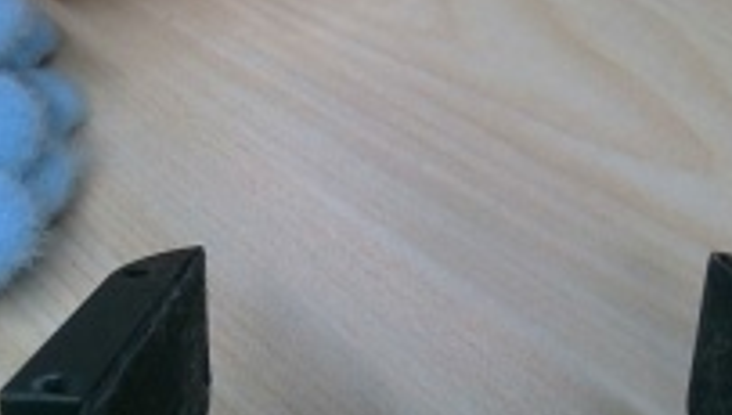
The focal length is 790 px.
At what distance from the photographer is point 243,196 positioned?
14.2 centimetres

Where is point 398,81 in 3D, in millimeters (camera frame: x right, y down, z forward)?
(6, -25, 156)

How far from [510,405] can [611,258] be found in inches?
1.27

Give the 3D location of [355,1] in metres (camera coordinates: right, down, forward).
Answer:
(-0.002, -0.044, 0.169)

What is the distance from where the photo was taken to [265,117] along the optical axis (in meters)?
0.152

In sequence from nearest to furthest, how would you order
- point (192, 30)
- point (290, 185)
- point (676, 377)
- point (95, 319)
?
point (95, 319)
point (676, 377)
point (290, 185)
point (192, 30)

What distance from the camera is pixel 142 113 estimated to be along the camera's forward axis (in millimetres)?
154

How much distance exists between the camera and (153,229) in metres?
0.138

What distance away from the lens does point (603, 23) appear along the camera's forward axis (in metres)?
0.163

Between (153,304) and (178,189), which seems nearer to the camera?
(153,304)

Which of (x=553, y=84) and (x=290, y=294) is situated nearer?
(x=290, y=294)

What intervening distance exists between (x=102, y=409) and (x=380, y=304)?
6.9cm

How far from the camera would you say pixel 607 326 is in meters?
0.125

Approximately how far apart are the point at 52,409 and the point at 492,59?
0.387 ft

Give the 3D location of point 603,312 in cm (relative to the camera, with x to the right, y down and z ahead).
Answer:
(3.9, 1.7, 12.6)

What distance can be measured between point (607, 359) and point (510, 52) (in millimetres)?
67

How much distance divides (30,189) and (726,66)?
0.435 feet

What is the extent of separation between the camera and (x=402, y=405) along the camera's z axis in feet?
0.389

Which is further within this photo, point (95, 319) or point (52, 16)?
point (52, 16)

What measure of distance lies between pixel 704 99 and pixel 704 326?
0.239 ft

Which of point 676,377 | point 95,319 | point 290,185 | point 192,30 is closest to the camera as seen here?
point 95,319

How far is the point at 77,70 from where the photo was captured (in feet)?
0.527

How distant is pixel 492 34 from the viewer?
16.2cm
